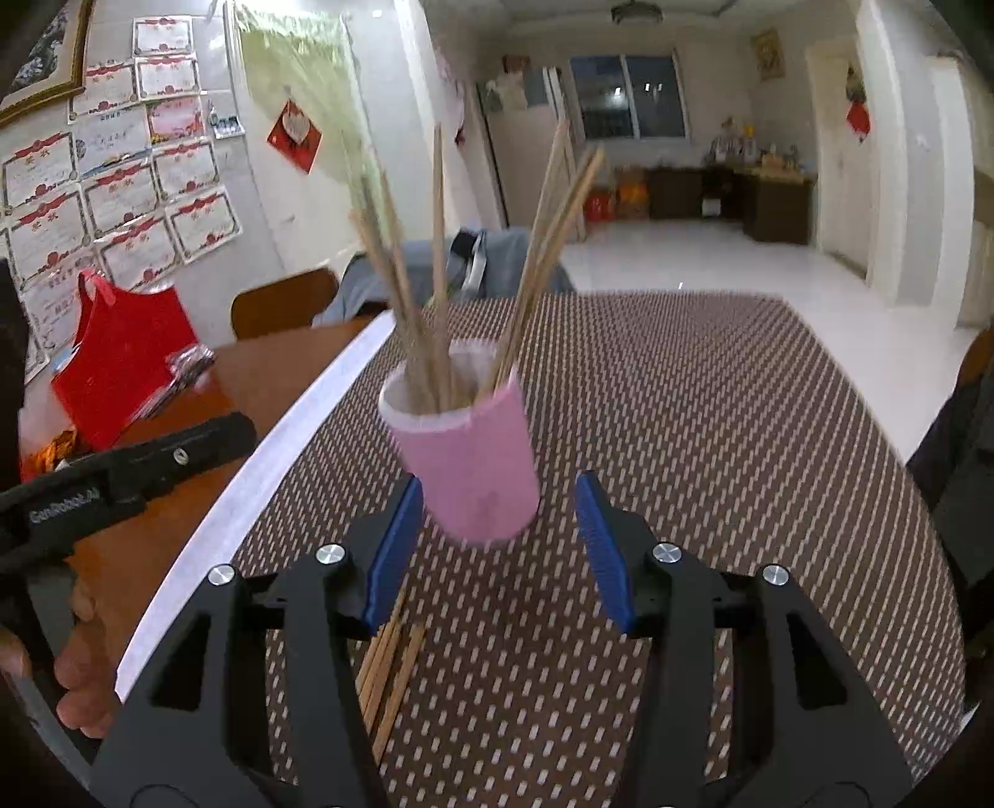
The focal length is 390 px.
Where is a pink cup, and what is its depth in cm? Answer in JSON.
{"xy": [471, 459], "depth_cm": 20.1}
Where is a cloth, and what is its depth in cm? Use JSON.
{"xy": [509, 245], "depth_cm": 64.5}
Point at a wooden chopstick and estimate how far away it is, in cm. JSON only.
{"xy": [415, 643], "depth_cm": 18.3}
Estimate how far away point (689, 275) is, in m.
2.351
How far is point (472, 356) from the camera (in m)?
0.239
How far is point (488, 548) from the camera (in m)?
0.237
